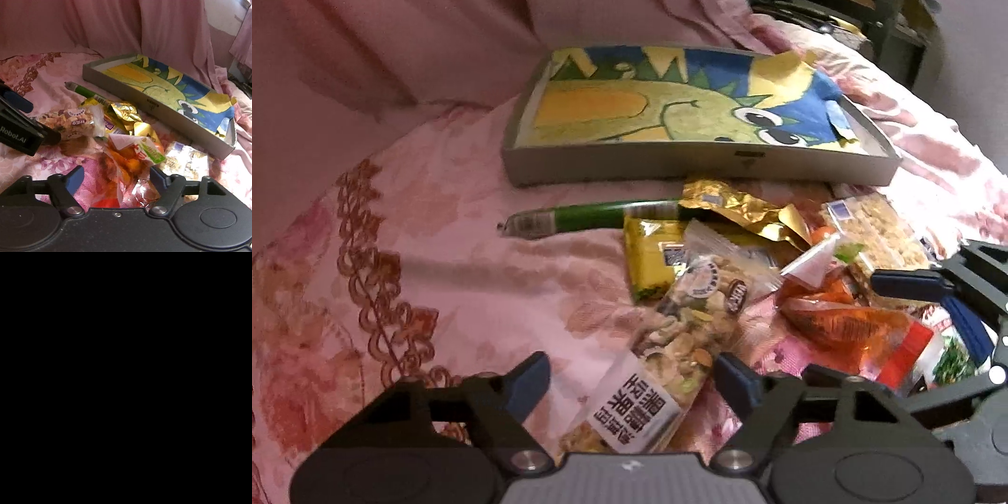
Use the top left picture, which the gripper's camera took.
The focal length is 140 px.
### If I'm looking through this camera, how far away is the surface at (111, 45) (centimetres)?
Roughly 49.0 cm from the viewpoint.

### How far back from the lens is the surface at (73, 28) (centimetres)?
Maybe 43.9 cm.

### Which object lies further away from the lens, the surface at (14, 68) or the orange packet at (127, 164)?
The surface at (14, 68) is deeper.

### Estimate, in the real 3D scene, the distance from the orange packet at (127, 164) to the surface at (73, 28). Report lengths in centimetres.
~54.3 cm

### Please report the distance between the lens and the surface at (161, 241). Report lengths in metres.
Close to 0.038 m.

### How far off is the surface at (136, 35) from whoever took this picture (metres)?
Its depth is about 0.495 m.

